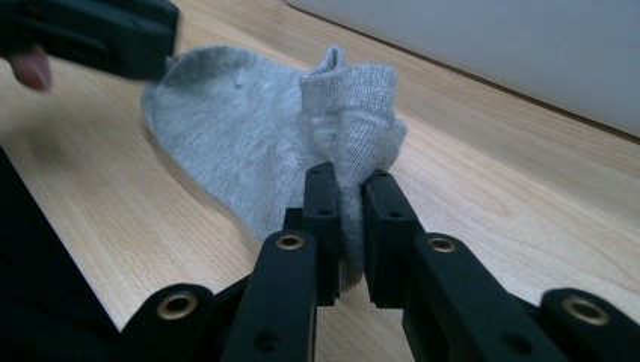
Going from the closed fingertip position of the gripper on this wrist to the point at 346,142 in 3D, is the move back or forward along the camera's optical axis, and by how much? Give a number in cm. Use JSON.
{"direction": "back", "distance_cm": 2.0}

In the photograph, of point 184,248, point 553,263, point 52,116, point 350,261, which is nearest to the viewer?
point 350,261

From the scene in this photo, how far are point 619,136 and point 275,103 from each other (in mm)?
161

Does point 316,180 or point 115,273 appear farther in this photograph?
point 115,273

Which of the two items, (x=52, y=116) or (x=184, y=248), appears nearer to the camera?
(x=184, y=248)

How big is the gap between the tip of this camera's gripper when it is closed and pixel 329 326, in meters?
0.05

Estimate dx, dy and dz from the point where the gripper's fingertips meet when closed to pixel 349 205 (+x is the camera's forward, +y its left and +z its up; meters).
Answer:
(-0.022, 0.001, 0.000)

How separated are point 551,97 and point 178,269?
0.613ft

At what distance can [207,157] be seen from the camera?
16.0 centimetres

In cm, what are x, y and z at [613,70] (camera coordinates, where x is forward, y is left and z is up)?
(13.1, -11.8, 4.4)

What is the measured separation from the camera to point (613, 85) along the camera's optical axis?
0.13 meters

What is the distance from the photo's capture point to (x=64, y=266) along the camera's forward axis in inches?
5.89

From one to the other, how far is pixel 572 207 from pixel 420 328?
104 mm

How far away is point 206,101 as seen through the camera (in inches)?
6.78

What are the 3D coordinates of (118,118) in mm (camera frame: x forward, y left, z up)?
(197, 121, 38)

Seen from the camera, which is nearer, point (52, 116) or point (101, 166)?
point (101, 166)

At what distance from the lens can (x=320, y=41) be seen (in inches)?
8.57

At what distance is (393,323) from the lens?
0.12 metres

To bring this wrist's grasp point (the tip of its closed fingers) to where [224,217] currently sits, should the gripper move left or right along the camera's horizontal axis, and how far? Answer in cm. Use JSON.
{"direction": "left", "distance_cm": 5.1}

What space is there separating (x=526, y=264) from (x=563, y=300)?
0.07 metres

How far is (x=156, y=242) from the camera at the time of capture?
0.474ft

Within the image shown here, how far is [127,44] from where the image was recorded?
126mm

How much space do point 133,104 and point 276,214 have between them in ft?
0.50

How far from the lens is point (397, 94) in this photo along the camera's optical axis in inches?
7.10

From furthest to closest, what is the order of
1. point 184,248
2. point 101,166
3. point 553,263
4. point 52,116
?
1. point 52,116
2. point 101,166
3. point 184,248
4. point 553,263

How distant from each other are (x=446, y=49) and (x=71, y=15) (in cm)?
16.8

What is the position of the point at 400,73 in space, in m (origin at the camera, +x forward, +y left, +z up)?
(0.190, -0.047, 0.062)
